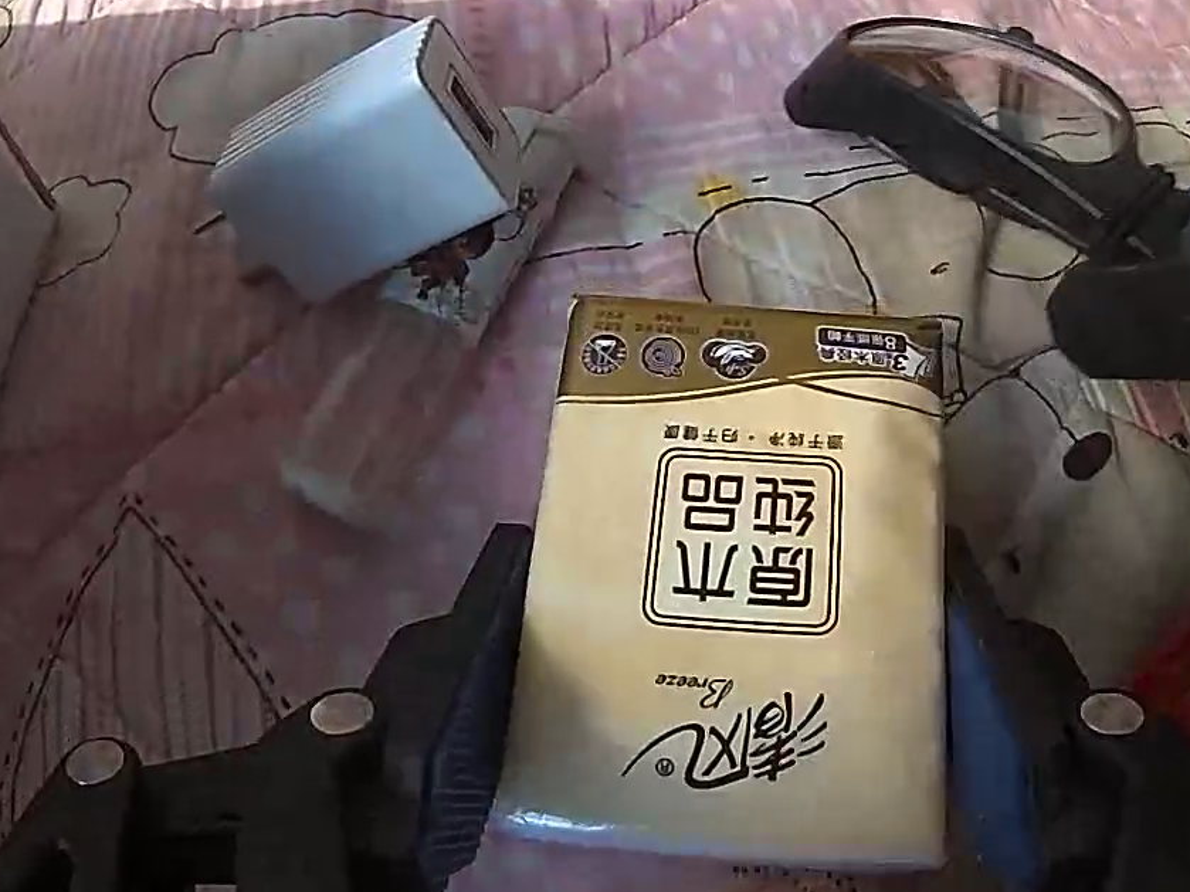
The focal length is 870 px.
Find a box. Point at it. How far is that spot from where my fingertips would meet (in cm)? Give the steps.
Where the fingertips would meet: pixel (724, 545), depth ≈ 13.1 cm
Box: pixel (729, 628), depth ≈ 9.7 cm
Forward = object depth − fingertip depth = 9.7 − 13.1 = -3.4 cm
Right of the fingertips ≈ 0.1 cm
Down from the fingertips ≈ 0.1 cm
Straight-line distance = √(forward² + right² + down²) = √((-3.4)² + 0.1² + 0.1²) = 3.4 cm
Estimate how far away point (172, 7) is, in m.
0.172
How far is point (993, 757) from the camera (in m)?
0.077
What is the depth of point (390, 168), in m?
0.122
